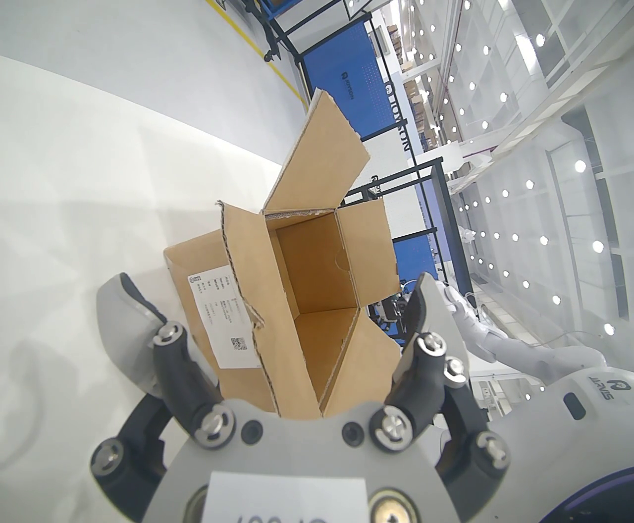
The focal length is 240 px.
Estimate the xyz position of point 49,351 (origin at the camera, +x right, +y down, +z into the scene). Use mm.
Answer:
(-219, 74, 187)

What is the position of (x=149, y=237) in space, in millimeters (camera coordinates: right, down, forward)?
(-193, -35, 294)

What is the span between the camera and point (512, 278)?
5.137 metres

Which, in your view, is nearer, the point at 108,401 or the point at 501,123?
the point at 108,401

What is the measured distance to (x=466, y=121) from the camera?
487.5 cm

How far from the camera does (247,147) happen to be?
1.747 meters

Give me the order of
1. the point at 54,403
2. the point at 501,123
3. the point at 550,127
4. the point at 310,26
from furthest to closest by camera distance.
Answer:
1. the point at 501,123
2. the point at 550,127
3. the point at 310,26
4. the point at 54,403

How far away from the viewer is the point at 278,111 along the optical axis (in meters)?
2.382

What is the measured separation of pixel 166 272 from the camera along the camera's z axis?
0.992 ft

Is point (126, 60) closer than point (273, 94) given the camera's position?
Yes

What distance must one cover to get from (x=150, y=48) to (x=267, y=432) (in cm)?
175.0

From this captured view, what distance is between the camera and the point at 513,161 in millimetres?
4525

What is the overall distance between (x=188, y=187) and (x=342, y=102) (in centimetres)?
346.6

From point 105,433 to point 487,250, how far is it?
7.223m

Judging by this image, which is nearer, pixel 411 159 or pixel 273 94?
pixel 273 94

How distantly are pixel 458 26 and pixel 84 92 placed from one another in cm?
620.6

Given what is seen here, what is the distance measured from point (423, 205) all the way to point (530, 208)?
3.337 m

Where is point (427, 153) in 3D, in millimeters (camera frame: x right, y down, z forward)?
(2269, -2042, 4226)

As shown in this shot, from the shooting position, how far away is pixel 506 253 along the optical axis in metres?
5.172

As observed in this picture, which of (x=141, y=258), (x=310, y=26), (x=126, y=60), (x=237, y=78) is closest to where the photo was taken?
(x=141, y=258)

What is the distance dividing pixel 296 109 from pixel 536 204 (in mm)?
4783

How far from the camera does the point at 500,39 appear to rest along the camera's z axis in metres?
3.358

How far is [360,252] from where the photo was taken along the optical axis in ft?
1.758
